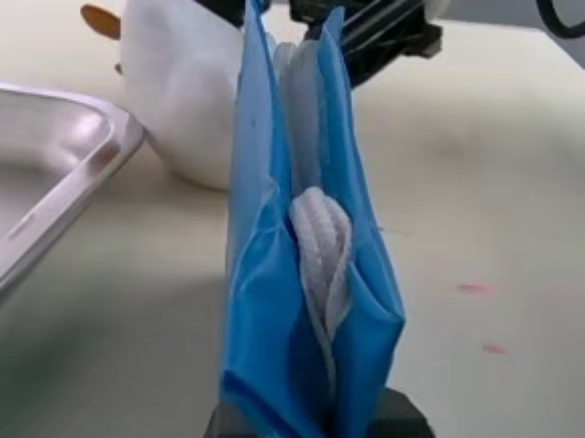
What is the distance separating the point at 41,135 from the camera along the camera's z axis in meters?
0.317

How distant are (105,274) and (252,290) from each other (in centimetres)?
16.3

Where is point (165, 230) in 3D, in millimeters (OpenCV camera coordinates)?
(-43, 4, 265)

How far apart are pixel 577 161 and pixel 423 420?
323 mm

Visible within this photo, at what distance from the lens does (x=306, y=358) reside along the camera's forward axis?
0.079 metres

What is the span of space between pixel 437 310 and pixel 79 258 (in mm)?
110

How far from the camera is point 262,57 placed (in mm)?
134

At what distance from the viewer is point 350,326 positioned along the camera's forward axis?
0.074 meters

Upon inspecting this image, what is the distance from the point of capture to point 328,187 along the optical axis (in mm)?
99

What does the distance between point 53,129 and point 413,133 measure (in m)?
0.168

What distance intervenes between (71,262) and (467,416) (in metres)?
0.126

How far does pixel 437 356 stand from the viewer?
8.34 inches

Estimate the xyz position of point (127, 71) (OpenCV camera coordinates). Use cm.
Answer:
(-5.8, -5.2, 28.3)

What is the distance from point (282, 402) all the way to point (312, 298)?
0.013m

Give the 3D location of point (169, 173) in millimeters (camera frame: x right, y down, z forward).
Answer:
(-48, -17, 310)

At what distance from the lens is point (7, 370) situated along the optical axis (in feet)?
0.608

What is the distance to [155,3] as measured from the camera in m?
0.271

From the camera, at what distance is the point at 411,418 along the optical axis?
0.253ft
